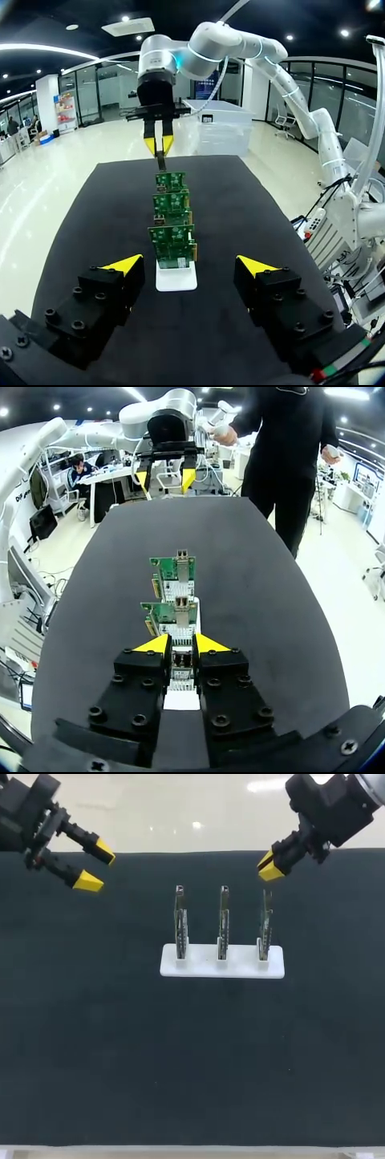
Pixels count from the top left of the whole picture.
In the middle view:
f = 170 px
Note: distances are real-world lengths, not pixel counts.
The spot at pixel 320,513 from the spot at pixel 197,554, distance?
It comes to 314.1 cm.

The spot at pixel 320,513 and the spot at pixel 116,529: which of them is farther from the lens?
It would be the spot at pixel 320,513.

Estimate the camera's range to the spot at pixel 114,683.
Estimated at 6.3 cm.

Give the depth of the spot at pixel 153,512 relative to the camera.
Approximately 64.5 cm.

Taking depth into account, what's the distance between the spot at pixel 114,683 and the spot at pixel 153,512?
~67.7 cm

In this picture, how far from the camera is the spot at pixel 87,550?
The spot at pixel 87,550 sits about 50.8 cm away.

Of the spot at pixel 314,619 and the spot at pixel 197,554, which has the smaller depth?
The spot at pixel 314,619 is in front.

